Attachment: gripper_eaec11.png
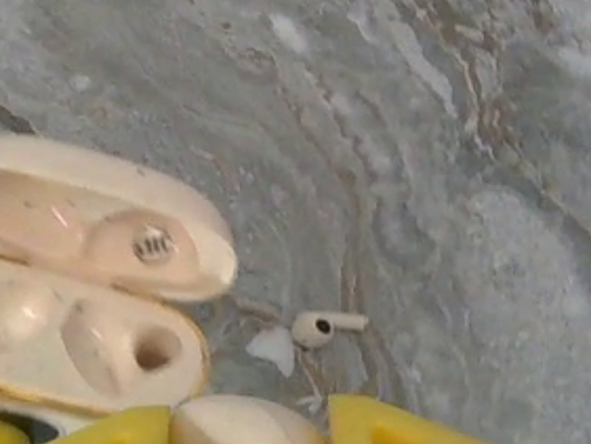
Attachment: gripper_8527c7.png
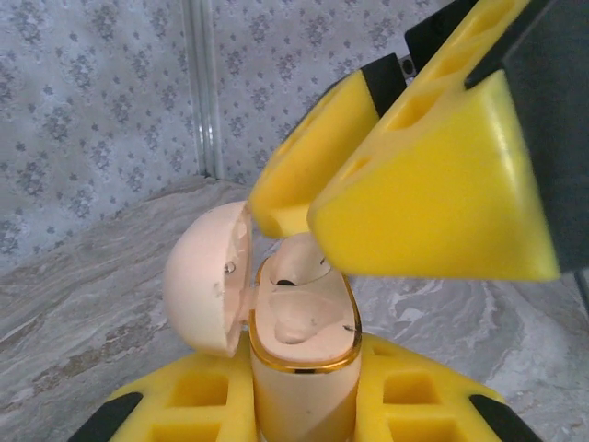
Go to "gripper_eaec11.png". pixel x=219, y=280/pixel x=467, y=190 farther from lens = pixel x=467, y=190
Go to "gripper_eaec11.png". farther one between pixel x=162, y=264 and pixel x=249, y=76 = pixel x=249, y=76
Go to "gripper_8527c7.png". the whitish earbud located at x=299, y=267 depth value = 8.6 cm
